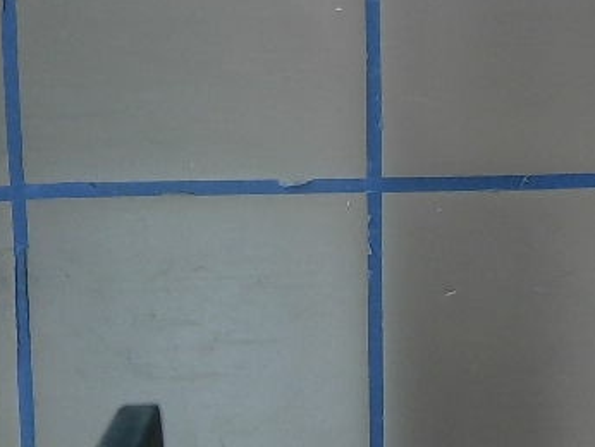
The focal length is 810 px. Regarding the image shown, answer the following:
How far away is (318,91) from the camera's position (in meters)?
0.527

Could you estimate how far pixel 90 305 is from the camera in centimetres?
55.0

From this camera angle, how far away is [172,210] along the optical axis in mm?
540

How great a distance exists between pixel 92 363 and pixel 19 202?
118mm

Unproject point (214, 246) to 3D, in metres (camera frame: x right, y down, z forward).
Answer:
(-0.055, 0.015, 0.540)

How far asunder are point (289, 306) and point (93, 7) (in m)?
0.235

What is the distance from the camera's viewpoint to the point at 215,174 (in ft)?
1.760

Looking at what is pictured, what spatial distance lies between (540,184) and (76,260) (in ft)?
1.025

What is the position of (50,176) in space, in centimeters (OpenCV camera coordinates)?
(-16.3, -3.1, 54.5)

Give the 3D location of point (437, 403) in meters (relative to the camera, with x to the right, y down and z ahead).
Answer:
(0.094, 0.121, 0.537)

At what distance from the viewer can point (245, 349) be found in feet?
1.785

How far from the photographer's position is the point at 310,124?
52.9 centimetres

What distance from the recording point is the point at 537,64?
51.5 centimetres

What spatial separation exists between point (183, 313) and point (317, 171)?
0.132m

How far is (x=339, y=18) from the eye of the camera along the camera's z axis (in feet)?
1.714

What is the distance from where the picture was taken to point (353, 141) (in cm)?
52.8

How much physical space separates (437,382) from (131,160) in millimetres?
252

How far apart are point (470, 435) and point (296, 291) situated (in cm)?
15.3
